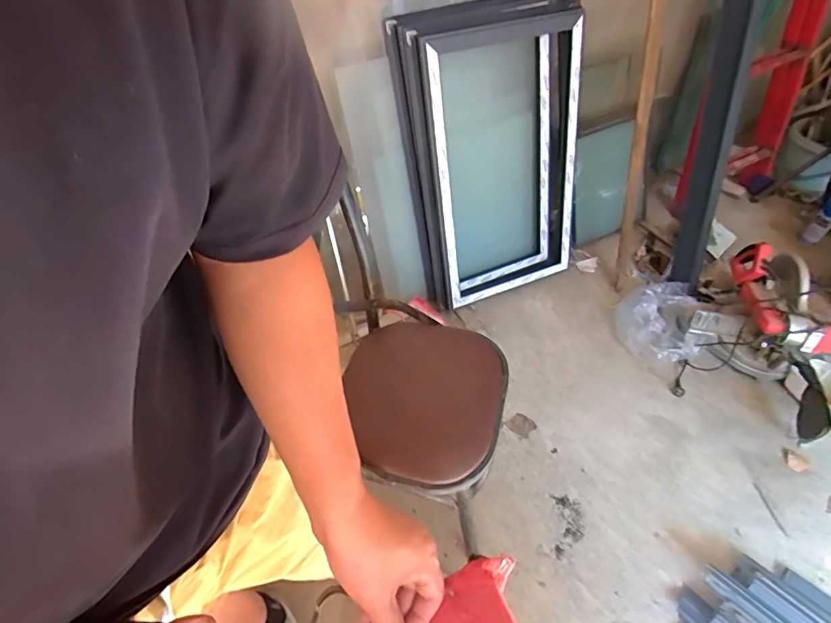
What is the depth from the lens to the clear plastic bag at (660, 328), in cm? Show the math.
Opposite edges: (615, 307), (698, 307)
Actual size across the view: about 29.1 cm
Size in the image = 698 - 615 = 83 px
Focal length: about 460 px
Distance = focal length * actual size / size in the image = 460 * 29.1 / 83 = 161.3 cm
